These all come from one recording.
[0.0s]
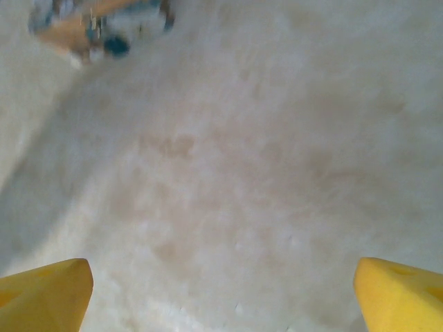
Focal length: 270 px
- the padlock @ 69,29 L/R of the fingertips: left
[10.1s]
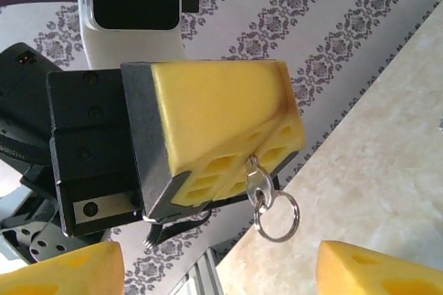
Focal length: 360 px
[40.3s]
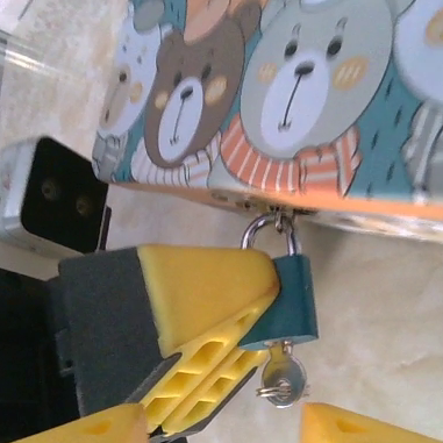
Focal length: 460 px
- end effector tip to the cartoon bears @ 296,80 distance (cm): 8.0
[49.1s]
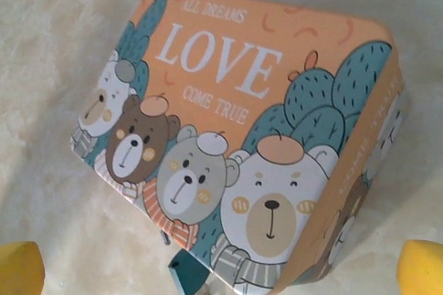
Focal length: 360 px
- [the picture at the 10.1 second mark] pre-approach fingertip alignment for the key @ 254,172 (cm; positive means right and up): (1.2, 0.5)
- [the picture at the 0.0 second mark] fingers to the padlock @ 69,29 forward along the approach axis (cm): 31.3
